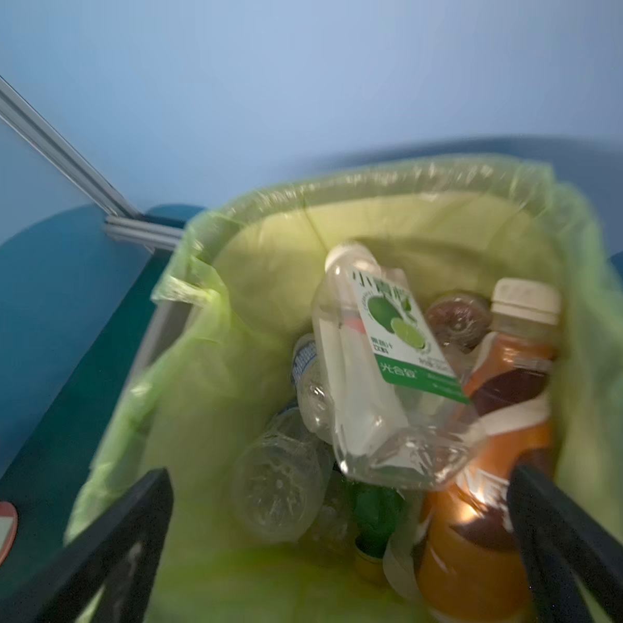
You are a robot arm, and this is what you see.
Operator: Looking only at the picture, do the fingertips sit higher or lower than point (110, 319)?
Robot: lower
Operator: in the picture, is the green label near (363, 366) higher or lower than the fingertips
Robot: higher
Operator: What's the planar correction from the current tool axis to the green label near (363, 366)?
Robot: 1.9 cm right and 2.8 cm down
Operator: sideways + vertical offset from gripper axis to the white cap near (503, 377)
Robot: 8.6 cm right and 2.6 cm down
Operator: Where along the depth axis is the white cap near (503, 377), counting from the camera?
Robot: 17.1 cm
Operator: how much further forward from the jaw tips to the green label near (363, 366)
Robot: 8.3 cm
